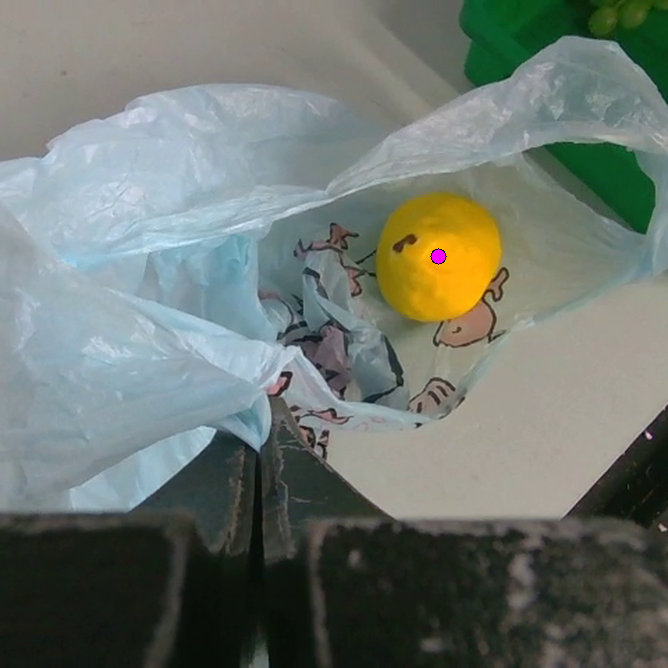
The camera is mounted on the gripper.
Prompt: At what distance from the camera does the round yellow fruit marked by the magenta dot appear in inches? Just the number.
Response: 12.6

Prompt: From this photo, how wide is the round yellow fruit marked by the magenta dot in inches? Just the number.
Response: 2.8

